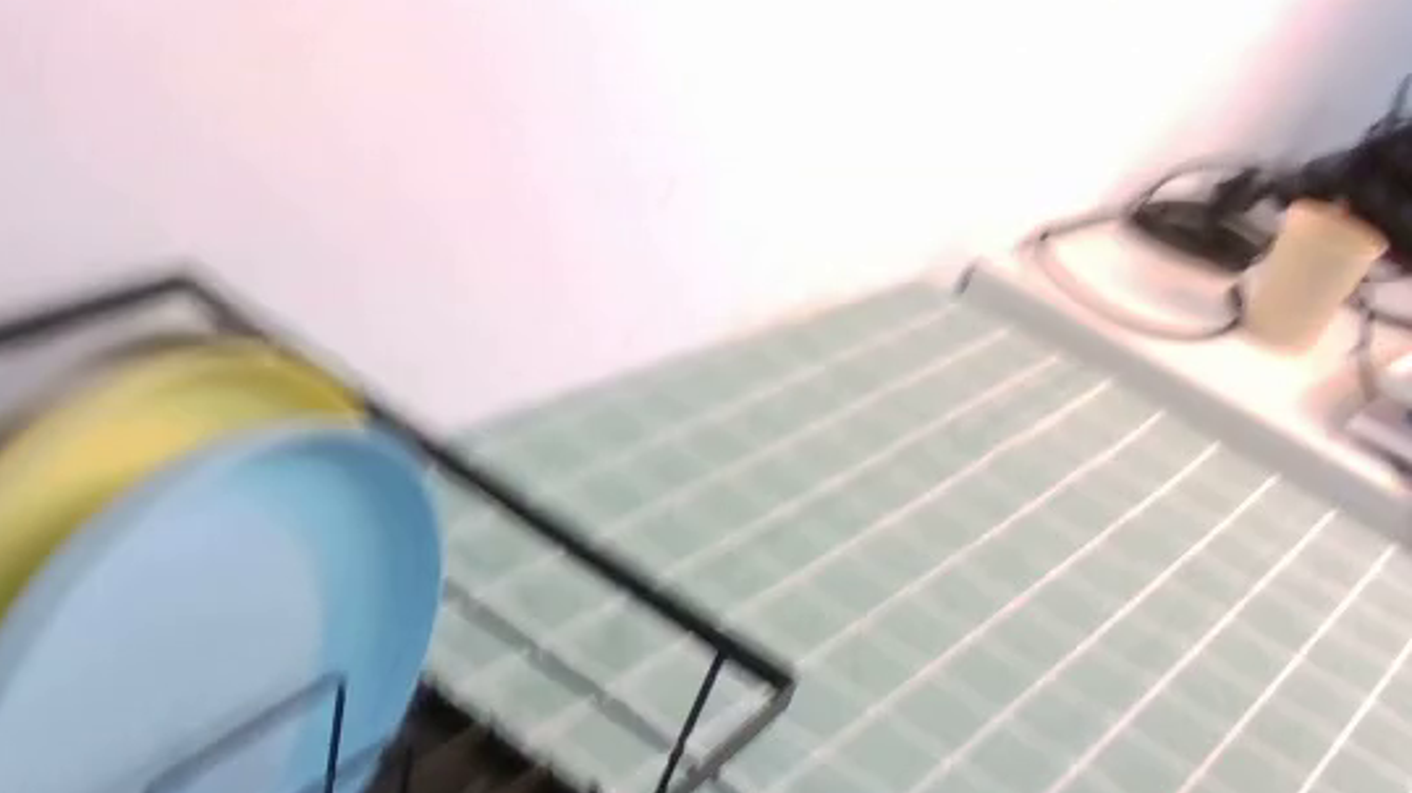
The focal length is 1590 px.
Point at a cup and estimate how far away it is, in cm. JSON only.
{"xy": [1308, 270], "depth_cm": 128.0}
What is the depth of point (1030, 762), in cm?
74.3
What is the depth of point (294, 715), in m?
0.531
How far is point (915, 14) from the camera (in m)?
0.977
